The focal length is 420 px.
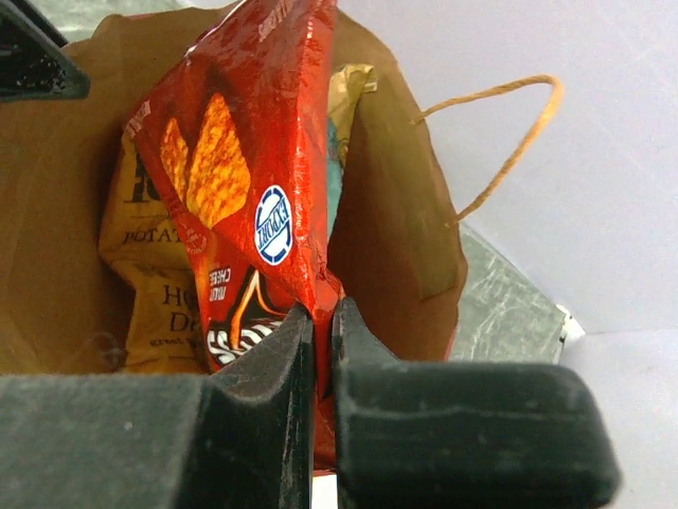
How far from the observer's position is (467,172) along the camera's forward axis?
0.538 m

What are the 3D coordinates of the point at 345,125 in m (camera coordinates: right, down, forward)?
(-0.001, -0.090, 0.298)

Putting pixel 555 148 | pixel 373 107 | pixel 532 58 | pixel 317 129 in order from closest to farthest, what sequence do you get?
pixel 317 129 < pixel 373 107 < pixel 532 58 < pixel 555 148

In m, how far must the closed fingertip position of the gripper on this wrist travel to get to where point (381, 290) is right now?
0.190

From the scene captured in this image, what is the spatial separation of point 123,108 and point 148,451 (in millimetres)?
305

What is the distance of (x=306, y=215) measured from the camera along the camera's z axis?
4.82 inches

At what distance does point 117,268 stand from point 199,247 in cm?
19.0

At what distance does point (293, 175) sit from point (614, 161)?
0.425 m

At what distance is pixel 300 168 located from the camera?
124mm

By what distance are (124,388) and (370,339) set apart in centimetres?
7.0

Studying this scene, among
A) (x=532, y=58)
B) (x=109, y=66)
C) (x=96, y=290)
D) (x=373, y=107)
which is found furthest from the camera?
(x=532, y=58)

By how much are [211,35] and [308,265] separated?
11.8 centimetres

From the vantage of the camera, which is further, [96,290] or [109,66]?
[96,290]

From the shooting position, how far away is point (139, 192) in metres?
0.343

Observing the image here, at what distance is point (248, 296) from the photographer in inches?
6.45

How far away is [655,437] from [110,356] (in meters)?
0.609

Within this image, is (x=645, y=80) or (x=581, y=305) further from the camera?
(x=581, y=305)

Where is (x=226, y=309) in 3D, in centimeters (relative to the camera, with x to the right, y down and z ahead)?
(-5.1, 2.4, 17.6)

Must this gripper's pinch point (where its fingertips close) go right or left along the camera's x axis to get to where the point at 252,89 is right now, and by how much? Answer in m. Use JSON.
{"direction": "left", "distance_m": 0.030}

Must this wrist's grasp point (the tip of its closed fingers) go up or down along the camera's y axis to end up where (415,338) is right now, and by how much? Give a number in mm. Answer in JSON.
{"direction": "down", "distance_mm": 43}

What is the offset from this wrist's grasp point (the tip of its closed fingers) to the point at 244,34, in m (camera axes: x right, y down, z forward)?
(-0.036, -0.099, 0.007)

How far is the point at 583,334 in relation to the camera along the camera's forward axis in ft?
2.245

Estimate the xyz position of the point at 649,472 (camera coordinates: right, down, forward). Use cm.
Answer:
(35.8, 26.1, 48.8)

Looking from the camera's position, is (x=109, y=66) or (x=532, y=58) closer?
(x=109, y=66)

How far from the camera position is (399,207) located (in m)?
0.316

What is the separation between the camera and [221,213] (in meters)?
0.157

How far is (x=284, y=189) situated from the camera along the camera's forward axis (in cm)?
12.9
